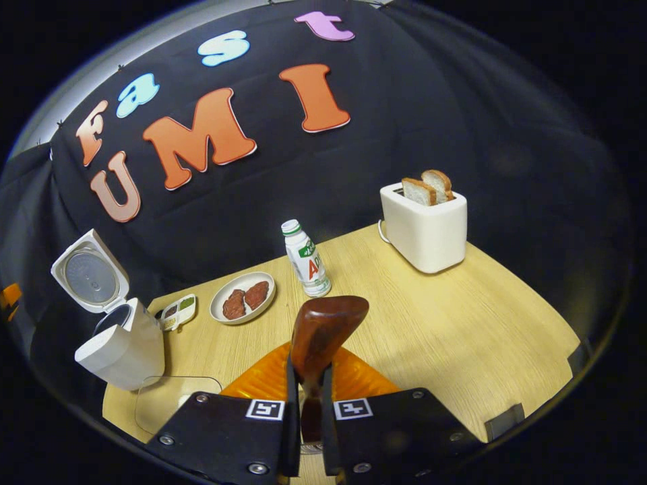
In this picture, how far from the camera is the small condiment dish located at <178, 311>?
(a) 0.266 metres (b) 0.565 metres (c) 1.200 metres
b

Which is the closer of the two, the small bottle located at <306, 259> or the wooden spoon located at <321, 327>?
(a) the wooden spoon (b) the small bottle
a

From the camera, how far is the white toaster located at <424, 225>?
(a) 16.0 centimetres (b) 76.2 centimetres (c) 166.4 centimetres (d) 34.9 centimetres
d

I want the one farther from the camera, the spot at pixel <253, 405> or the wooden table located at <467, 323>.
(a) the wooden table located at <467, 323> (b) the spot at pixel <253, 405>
a

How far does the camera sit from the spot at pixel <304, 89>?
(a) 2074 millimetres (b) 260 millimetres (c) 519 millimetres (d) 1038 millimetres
c

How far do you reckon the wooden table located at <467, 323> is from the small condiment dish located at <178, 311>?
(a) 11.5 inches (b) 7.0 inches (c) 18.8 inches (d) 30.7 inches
d

